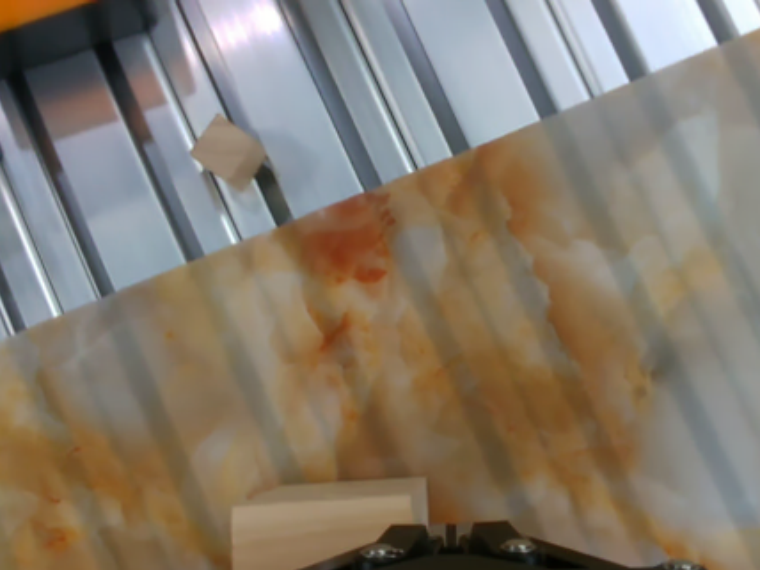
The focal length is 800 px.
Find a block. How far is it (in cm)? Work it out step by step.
Position in the image: (228, 151)
Edge pixels: (215, 173), (243, 132)
Size in the image = √((243 − 215)² + (173 − 132)²) = 50 px
Real size ≈ 2.0 cm
Distance = focal length × real size ÷ size in the image = 800 × 2.0 ÷ 50 = 32.0 cm
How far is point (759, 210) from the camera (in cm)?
33.0
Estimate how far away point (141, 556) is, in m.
0.327
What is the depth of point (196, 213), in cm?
33.8
